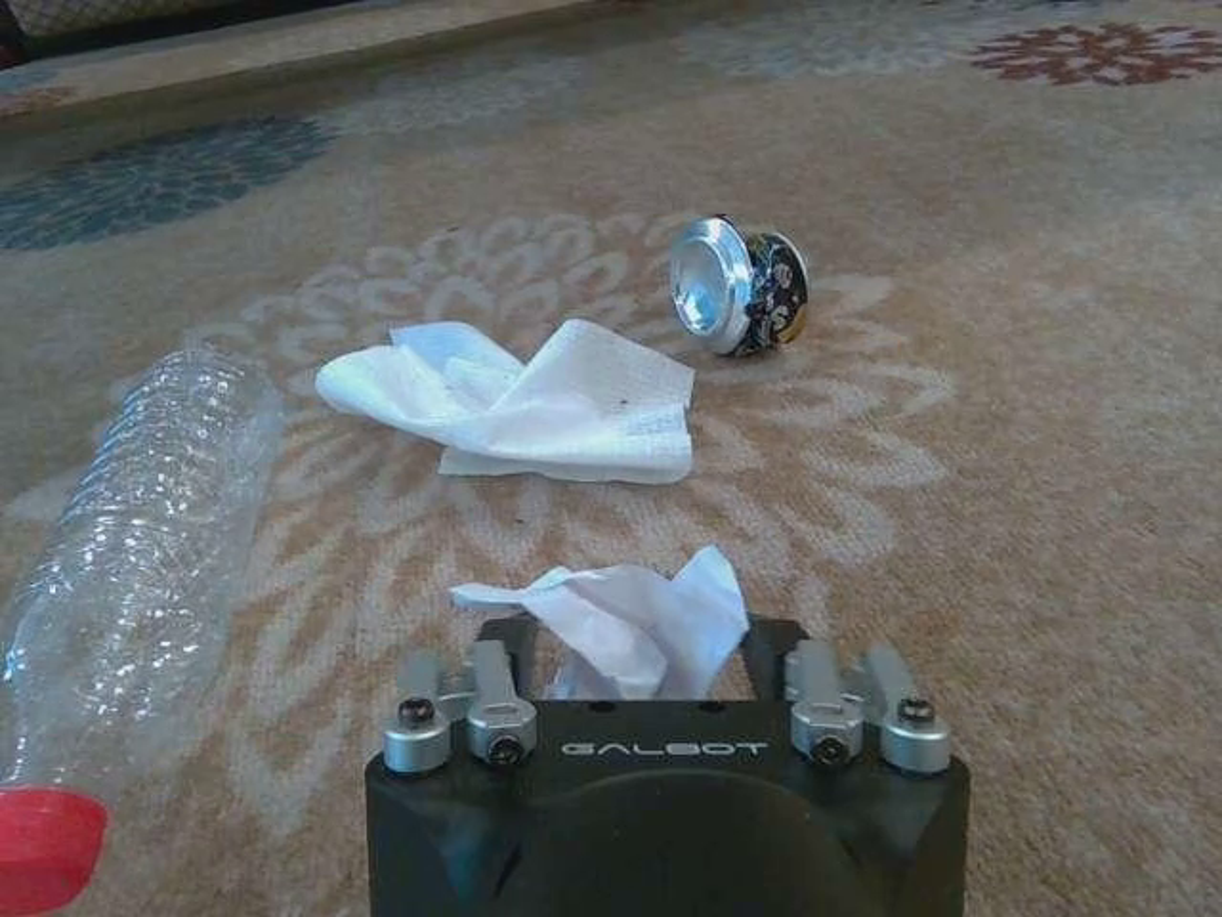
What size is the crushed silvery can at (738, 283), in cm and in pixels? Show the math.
Actual size ≈ 5.9 cm
Edge pixels: (738, 228), (738, 354)
Size in pixels = 354 - 228 = 126 px
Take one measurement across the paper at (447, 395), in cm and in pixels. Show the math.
Actual size ≈ 17.1 cm
Edge pixels: (317, 391), (687, 403)
Size in pixels = √((687 - 317)² + (403 - 391)²) = 370 px
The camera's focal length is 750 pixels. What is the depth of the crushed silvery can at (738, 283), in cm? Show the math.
Distance = focal length × actual size / size in pixels = 750 × 5.9 / 126 = 35.1 cm
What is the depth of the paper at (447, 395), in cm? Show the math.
Distance = focal length × actual size / size in pixels = 750 × 17.1 / 370 = 34.7 cm
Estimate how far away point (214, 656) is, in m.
0.269
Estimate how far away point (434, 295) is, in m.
0.480
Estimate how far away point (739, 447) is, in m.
0.325
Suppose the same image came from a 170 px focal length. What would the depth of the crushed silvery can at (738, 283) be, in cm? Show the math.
Distance = focal length × actual size / size in pixels = 170 × 5.9 / 126 = 8.0 cm
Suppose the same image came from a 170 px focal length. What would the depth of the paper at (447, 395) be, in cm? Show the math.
Distance = focal length × actual size / size in pixels = 170 × 17.1 / 370 = 7.9 cm
